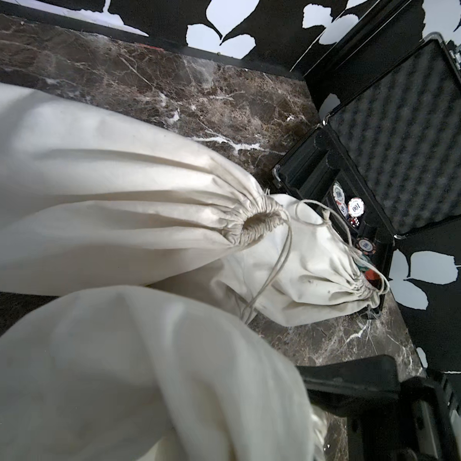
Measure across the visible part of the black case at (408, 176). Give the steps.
Actual size ≈ 29.8 cm
Edges: (349, 100), (444, 222)
Size in the image = √((444 − 349)² + (222 − 100)²) = 155 px
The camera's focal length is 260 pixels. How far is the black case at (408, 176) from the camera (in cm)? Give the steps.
Depth = focal length × actual size / size in the image = 260 × 29.8 / 155 = 50.0 cm
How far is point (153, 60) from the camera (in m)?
0.353
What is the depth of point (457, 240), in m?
0.533
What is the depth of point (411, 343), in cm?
55.0
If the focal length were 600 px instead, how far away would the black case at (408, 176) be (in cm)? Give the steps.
Depth = focal length × actual size / size in the image = 600 × 29.8 / 155 = 115.4 cm
